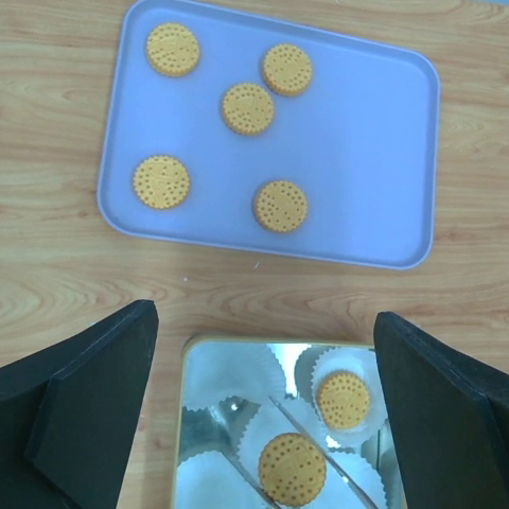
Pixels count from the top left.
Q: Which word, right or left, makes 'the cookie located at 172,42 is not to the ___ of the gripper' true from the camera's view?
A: right
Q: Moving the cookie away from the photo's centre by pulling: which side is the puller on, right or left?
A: left
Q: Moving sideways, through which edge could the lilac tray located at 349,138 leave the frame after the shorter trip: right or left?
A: right
